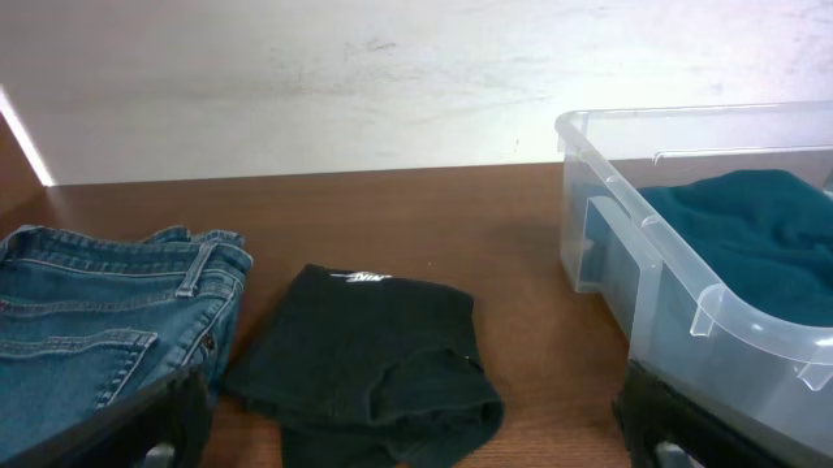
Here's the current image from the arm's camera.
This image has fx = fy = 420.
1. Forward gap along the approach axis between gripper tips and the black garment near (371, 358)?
about 14.4 centimetres
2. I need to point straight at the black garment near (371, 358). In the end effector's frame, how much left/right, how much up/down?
left by 3.0 centimetres, then down by 12.4 centimetres
